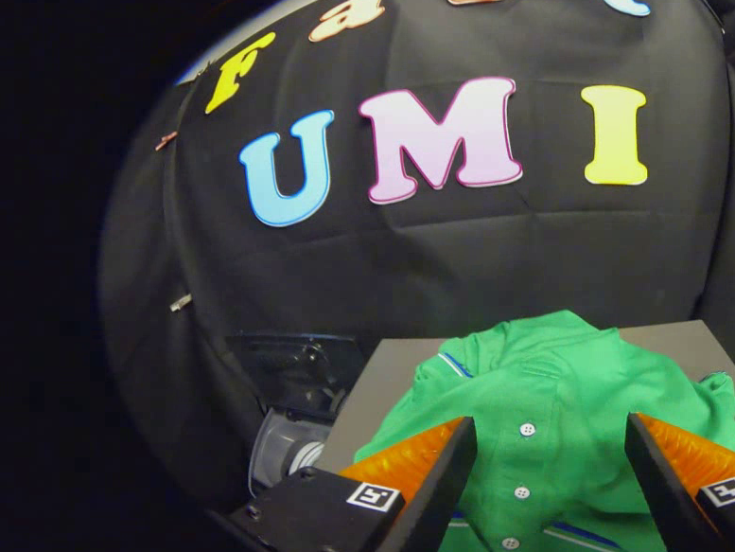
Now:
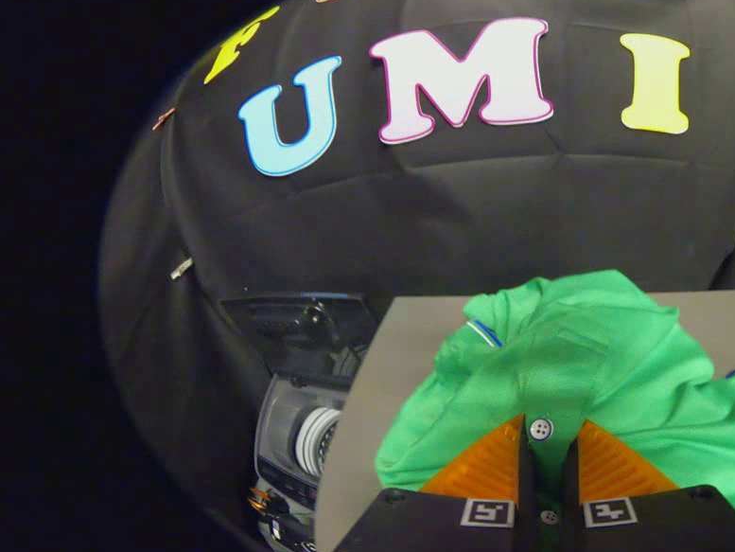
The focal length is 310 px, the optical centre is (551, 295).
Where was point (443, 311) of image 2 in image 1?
[421, 350]
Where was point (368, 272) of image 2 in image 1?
[359, 324]
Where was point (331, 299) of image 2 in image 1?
[327, 340]
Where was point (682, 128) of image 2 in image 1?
[642, 178]
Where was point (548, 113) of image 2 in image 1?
[517, 174]
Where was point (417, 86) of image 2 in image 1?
[401, 148]
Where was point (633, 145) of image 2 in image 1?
[597, 199]
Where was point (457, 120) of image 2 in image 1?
[437, 183]
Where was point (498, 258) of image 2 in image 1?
[481, 313]
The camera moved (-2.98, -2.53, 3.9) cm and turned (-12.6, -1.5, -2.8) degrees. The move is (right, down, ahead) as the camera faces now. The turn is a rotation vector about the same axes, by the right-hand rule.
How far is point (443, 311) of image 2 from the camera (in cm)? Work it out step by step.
Same point in image 1: (421, 350)
Lens distortion: too large to triangulate
Depth by eye: about 29.9 cm
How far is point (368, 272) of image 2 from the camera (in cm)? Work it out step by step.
Same point in image 1: (359, 324)
Lens distortion: too large to triangulate
Depth by eye: about 69.1 cm
